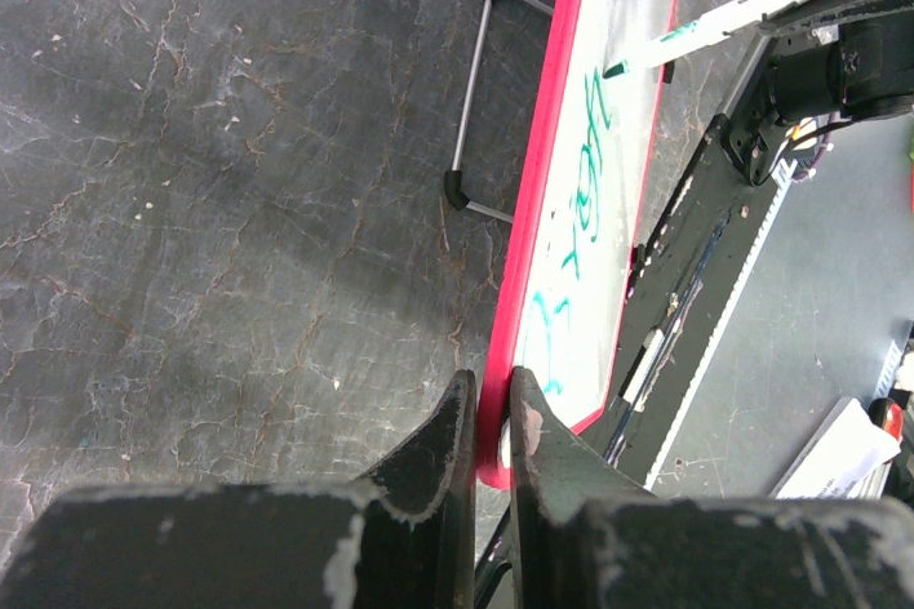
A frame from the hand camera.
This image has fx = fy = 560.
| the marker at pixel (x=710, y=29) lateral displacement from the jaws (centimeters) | right by 7.1 |
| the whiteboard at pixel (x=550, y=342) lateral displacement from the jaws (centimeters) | right by 1.7 |
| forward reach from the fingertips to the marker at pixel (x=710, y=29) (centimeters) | 10.4 |
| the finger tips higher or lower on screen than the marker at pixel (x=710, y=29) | lower |
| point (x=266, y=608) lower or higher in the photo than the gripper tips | lower |
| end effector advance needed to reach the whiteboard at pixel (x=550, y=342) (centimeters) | 1.8 |
